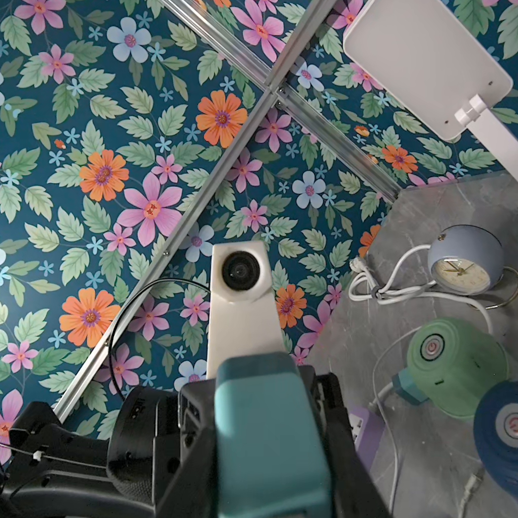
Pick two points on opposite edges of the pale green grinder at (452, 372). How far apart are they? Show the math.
Real size ≈ 8.0 cm
Edge pixels: (436, 406), (474, 326)
Size in pixels = √((474 − 436)² + (406 − 326)²) = 89 px
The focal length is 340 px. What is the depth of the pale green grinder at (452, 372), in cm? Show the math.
Depth = focal length × real size / size in pixels = 340 × 8.0 / 89 = 30.6 cm
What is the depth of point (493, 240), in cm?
42.1
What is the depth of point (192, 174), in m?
0.790
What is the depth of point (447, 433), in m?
0.412
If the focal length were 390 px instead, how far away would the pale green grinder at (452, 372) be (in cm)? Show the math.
Depth = focal length × real size / size in pixels = 390 × 8.0 / 89 = 35.1 cm
